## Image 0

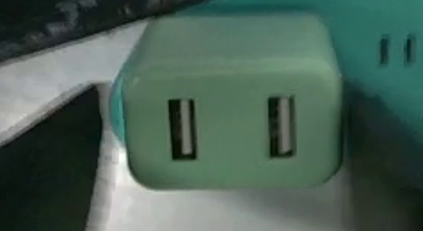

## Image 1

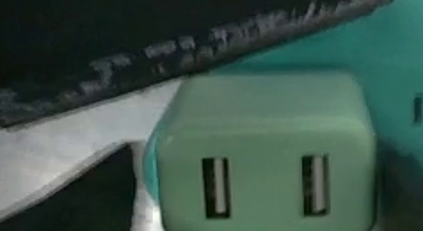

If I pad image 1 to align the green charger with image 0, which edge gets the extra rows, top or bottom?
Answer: bottom
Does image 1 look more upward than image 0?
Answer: yes
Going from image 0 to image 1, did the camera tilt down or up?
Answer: up
